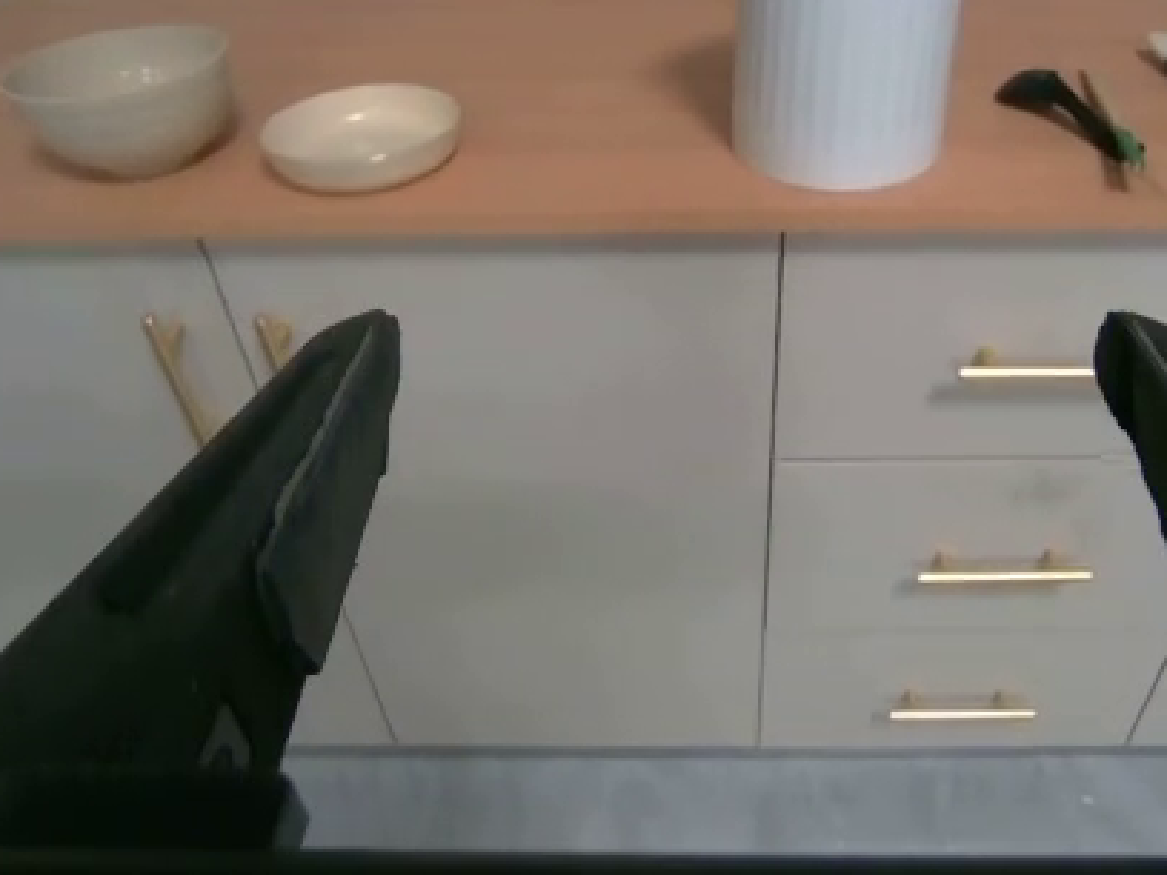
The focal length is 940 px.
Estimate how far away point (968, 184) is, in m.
0.58
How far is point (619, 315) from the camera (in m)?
0.62
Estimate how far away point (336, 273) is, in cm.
60.4
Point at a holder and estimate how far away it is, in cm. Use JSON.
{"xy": [853, 7], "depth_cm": 50.8}
